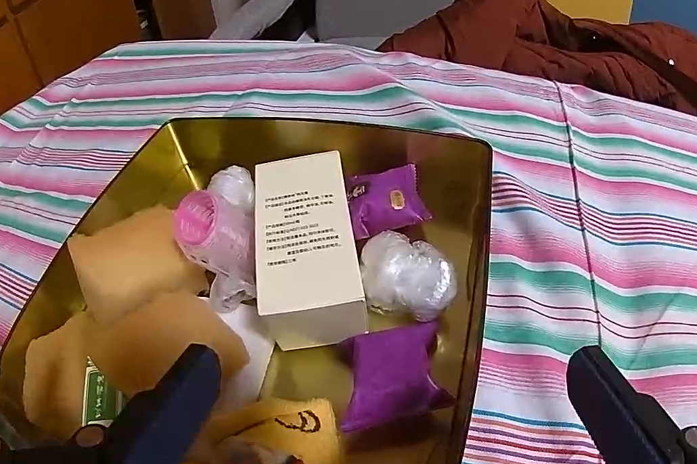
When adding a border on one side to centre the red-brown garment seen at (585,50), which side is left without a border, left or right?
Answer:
Left.
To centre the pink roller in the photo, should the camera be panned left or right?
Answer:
Left.
